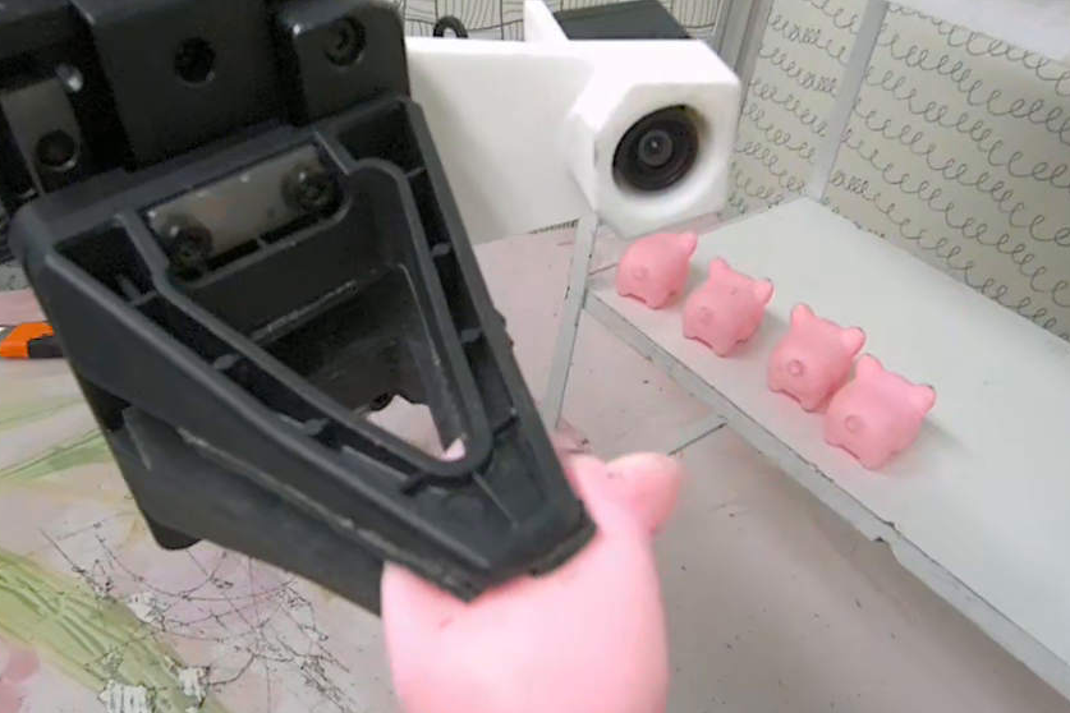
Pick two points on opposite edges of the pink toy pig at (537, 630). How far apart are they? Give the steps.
True size ~ 3.3 cm
Edge pixels: (384, 622), (665, 638)
Size in the image = sqrt((665 - 384)**2 + (638 - 622)**2) = 281 px
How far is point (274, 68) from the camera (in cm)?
14.2
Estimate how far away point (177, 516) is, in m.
0.137
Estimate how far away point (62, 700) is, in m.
0.404
